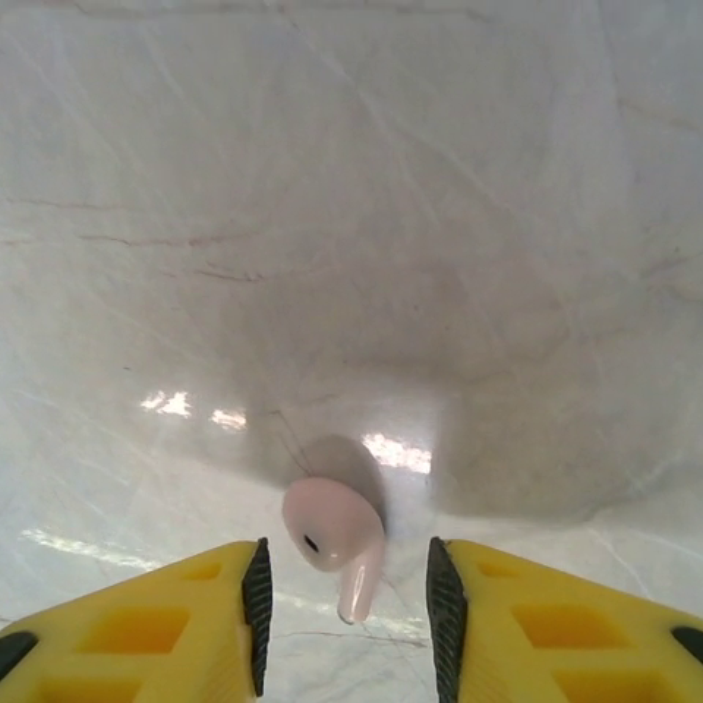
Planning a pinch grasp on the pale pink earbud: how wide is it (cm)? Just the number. 1.4
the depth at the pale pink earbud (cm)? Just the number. 9.6
